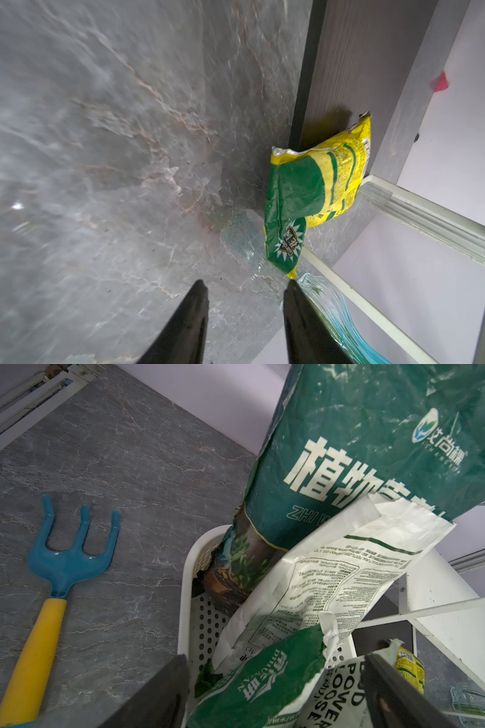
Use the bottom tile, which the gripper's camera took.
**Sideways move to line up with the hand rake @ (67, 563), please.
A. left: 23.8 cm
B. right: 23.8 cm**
A

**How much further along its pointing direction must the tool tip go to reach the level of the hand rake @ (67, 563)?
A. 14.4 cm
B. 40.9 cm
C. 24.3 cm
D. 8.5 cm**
A

